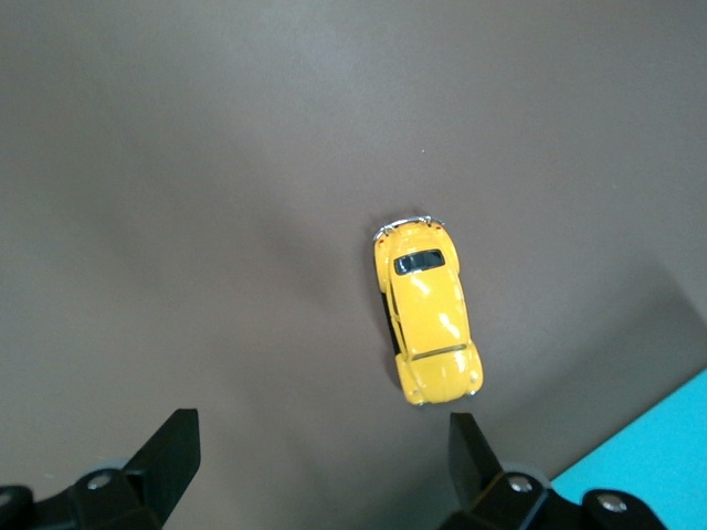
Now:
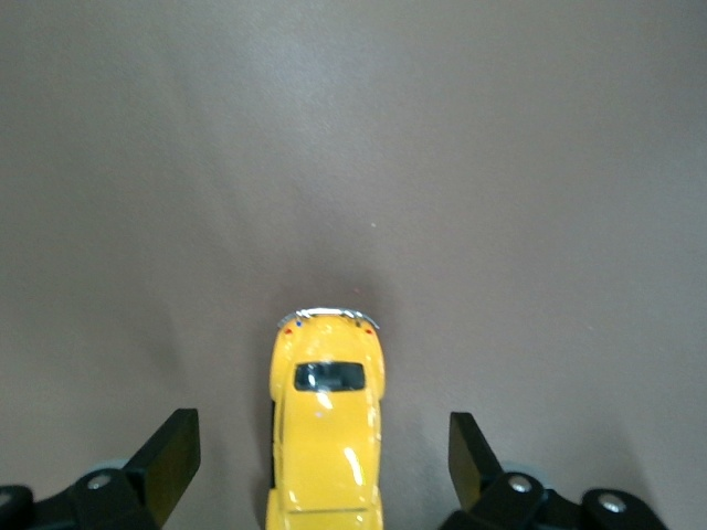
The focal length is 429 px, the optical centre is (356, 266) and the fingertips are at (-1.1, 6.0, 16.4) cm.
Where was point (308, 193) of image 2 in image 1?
[369, 140]
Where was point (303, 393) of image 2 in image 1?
[403, 276]
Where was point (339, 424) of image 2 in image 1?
[432, 291]
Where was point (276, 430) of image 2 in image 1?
[391, 307]
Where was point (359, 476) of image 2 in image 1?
[454, 323]
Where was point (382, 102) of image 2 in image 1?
[407, 54]
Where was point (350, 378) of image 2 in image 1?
[433, 259]
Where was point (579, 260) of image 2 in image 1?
[594, 134]
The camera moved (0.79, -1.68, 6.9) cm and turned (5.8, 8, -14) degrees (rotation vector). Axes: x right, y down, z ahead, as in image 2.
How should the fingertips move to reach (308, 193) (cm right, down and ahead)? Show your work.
Same point in image 1: (369, 140)
Lens distortion: small
Corrected for the turn = (369, 140) rotated by (-5.8, -8, 14) degrees = (334, 185)
Parallax in x = 334 - 308 = 26 px
Pixels from centre = 334 - 356 = -22 px
Depth = (focal length * move right - pixels from centre * move ahead) / parallax = (429 * 0.79 - (-22) * 6.9) / 26 = (338.91 - (-151.8)) / 26 = 490.71 / 26 = 18.9 cm
Right of the camera = (x - centre x) * depth / focal length = (308 - 356) * 18.9 / 429 = -2.1 cm
Down from the camera = (y - centre y) * depth / focal length = (193 - 266) * 18.9 / 429 = -3.2 cm
From the fingertips = (right, down, depth) - fingertips = (-2.1, -3.2, 18.9) - (-1.1, 6.0, 16.4) = (-1.0, -9.2, 2.5) cm
Would the fingertips close on that exact spot? no
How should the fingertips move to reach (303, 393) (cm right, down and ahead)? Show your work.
Same point in image 1: (403, 276)
Lens distortion: small
Corrected for the turn = (403, 276) rotated by (-5.8, -8, 14) degrees = (334, 323)
Parallax in y = 323 - 393 = -70 px
Pixels from centre = 323 - 266 = 57 px
Depth = (focal length * move down - pixels from centre * move ahead) / parallax = (429 * (-1.68) - 57 * 6.9) / (-70) = (-720.72 - 393.3) / (-70) = -1114.02 / (-70) = 15.9 cm
Right of the camera = (x - centre x) * depth / focal length = (303 - 356) * 15.9 / 429 = -2.0 cm
Down from the camera = (y - centre y) * depth / focal length = (393 - 266) * 15.9 / 429 = 4.7 cm
From the fingertips = (right, down, depth) - fingertips = (-2.0, 4.7, 15.9) - (-1.1, 6.0, 16.4) = (-0.9, -1.3, -0.5) cm
Would the fingertips close on that exact spot? maybe
